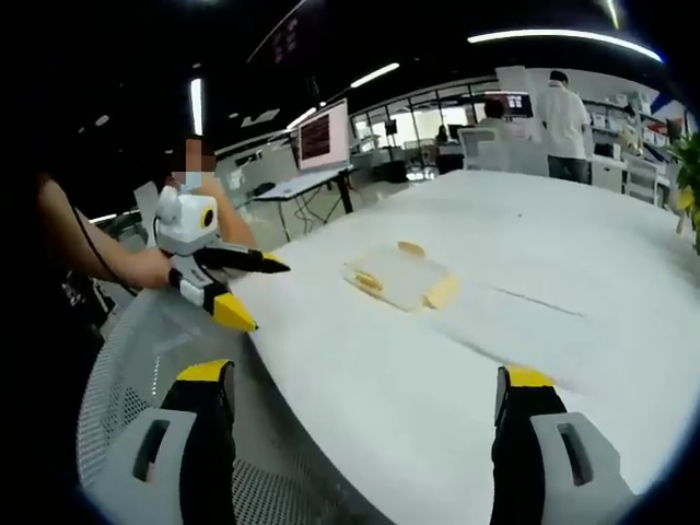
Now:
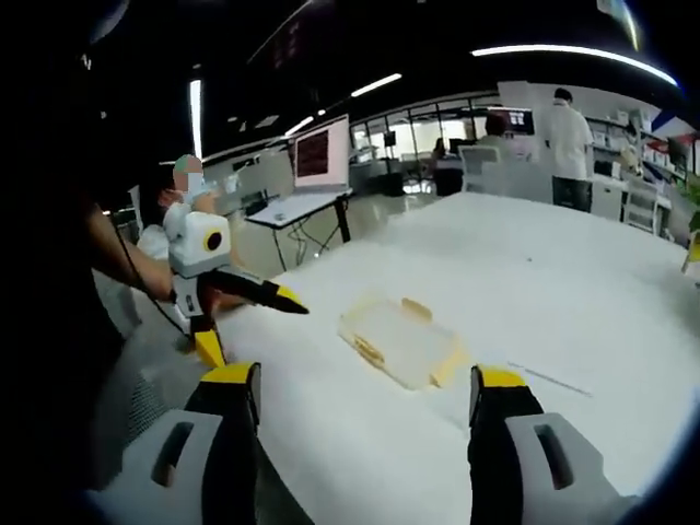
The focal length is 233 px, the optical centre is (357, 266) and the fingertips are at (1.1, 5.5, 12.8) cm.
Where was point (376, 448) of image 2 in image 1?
[375, 362]
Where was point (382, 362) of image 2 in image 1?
[380, 291]
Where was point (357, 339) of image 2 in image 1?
[358, 274]
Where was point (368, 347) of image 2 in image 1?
[367, 277]
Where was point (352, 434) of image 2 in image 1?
[352, 352]
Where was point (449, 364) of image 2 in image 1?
[443, 290]
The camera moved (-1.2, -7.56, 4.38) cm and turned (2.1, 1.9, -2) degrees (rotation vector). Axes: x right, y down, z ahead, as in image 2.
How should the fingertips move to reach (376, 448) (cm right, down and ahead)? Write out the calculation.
Match in image 1: (375, 362)
Lens distortion: too large to triangulate
Depth ≈ 18.4 cm
Right of the camera ≈ 1.9 cm
Down from the camera ≈ 18.7 cm
Offset = (right, down, depth) − fingertips = (1.9, 18.7, 18.4) − (1.1, 5.5, 12.8) = (0.8, 13.2, 5.6) cm
Would the fingertips close on that exact spot? no
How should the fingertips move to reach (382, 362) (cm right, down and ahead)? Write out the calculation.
Match in image 1: (380, 291)
Lens distortion: too large to triangulate
Depth ≈ 28.1 cm
Right of the camera ≈ 3.1 cm
Down from the camera ≈ 12.3 cm
Offset = (right, down, depth) − fingertips = (3.1, 12.3, 28.1) − (1.1, 5.5, 12.8) = (2.0, 6.8, 15.3) cm
Would the fingertips close on that exact spot? no
